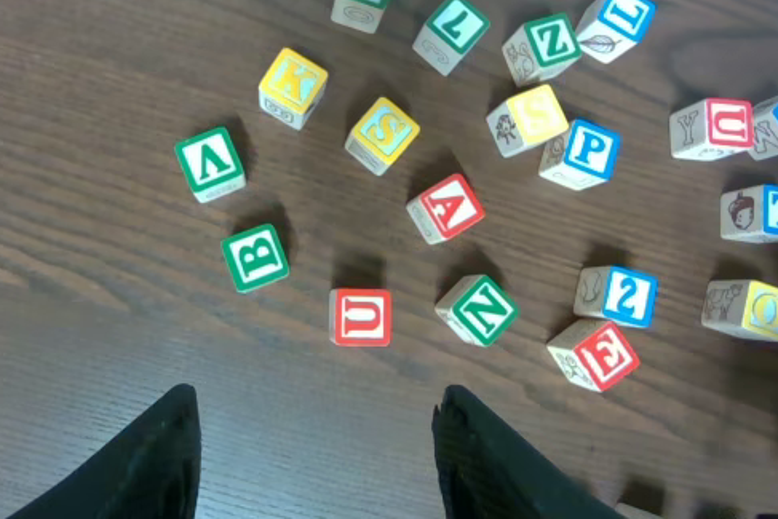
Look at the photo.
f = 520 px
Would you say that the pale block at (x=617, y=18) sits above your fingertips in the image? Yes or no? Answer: Yes.
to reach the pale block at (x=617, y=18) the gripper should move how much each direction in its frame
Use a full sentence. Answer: I can touch the pale block at (x=617, y=18) with my fingertips by moving 0.187 metres to the right, 0.051 metres up and 0.272 metres forward.
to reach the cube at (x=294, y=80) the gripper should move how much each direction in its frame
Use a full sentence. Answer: I can touch the cube at (x=294, y=80) with my fingertips by moving 0.011 metres to the left, 0.020 metres up and 0.231 metres forward.
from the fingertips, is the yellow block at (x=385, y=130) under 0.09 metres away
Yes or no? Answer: No.
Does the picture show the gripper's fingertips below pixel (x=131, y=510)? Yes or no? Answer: No.
